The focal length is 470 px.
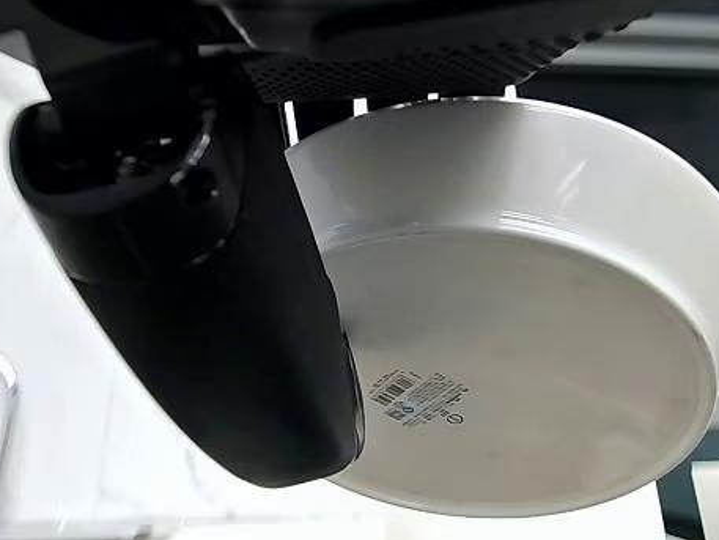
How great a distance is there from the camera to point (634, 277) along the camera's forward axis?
0.332 feet

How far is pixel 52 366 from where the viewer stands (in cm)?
75.8

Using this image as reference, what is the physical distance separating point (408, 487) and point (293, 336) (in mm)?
132

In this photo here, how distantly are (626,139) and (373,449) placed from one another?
0.12 m

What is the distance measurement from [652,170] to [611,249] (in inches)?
0.96

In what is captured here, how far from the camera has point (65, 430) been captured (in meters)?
0.74

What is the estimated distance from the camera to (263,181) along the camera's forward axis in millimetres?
58

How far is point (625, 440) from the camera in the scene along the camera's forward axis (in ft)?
0.47

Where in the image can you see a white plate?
[526, 358]

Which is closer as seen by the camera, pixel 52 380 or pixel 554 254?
pixel 554 254

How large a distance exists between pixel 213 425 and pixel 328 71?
5.9cm

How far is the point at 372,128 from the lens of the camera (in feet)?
0.36

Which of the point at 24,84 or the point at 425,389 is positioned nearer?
the point at 425,389

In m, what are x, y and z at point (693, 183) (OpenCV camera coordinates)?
(0.079, -0.021, 0.114)

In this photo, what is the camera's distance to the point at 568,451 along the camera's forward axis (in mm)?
149

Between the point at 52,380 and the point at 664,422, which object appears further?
the point at 52,380

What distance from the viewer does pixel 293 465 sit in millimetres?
82

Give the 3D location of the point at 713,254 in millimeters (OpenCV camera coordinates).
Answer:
(84, -4, 114)
